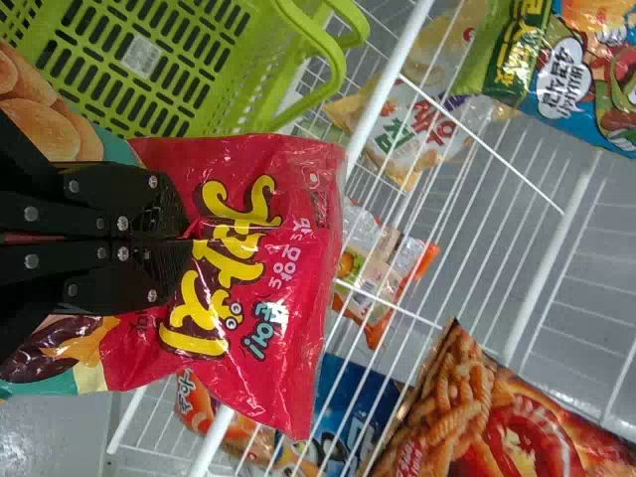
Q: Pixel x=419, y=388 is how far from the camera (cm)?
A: 34.5 centimetres.
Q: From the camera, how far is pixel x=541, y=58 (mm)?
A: 286 millimetres.
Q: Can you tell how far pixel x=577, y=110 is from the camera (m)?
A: 0.292 metres.
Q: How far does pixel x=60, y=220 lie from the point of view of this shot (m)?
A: 0.104 metres.
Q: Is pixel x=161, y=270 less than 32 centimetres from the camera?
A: Yep.
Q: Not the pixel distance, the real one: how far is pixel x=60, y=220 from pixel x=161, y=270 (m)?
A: 0.053 metres.
